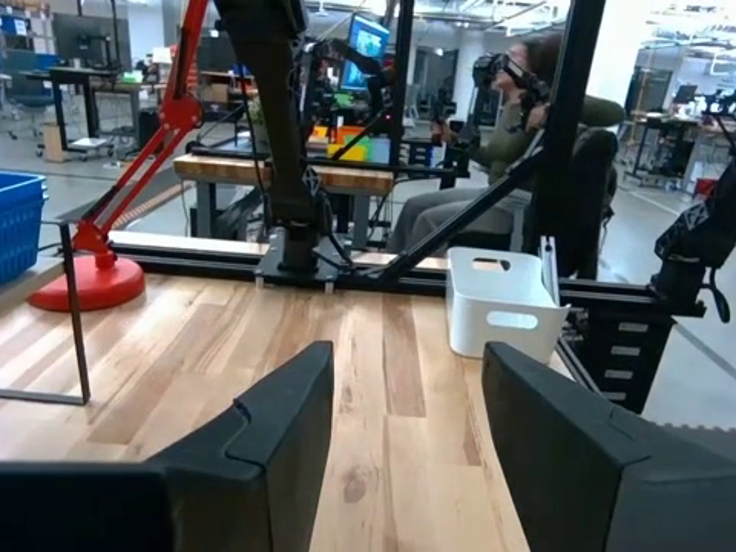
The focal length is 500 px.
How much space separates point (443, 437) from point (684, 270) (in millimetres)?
528

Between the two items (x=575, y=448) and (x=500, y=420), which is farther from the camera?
(x=500, y=420)

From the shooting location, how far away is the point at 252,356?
1.899ft

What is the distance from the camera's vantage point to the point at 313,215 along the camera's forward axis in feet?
2.425

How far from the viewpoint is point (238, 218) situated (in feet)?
7.064

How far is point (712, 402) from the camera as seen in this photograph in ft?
6.745

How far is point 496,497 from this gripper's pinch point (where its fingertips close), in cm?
35.7

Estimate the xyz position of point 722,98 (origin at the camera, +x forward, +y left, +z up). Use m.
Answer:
(4.514, -3.263, 1.629)

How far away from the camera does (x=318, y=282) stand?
2.510ft

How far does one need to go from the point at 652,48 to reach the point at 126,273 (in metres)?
5.235

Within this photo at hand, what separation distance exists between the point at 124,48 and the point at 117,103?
552mm

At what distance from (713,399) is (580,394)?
8.264 feet

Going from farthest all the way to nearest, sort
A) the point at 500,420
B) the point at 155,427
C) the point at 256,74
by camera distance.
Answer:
the point at 256,74 → the point at 155,427 → the point at 500,420

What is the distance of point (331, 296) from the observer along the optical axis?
756 mm

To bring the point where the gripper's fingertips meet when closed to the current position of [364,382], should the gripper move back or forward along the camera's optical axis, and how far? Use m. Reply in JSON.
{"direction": "forward", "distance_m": 0.441}

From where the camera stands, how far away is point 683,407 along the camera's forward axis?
2.005 m

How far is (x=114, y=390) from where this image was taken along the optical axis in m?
0.501

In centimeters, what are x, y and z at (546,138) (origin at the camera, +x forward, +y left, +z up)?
(69.8, -25.1, 19.3)

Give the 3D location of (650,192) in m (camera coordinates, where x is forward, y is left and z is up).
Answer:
(4.955, -2.844, 0.841)

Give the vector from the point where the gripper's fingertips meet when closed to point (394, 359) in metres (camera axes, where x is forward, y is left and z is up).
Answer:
(0.491, -0.021, -0.081)

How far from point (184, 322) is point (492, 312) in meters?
0.389

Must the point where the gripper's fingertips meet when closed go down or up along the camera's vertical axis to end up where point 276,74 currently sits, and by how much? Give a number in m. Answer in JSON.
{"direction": "up", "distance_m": 0.254}

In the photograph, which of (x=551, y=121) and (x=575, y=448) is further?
(x=551, y=121)

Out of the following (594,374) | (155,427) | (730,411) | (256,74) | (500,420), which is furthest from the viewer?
(730,411)

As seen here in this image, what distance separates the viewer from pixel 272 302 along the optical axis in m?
0.716

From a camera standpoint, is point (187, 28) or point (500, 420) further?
point (187, 28)

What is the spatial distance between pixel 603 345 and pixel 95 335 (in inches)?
28.70
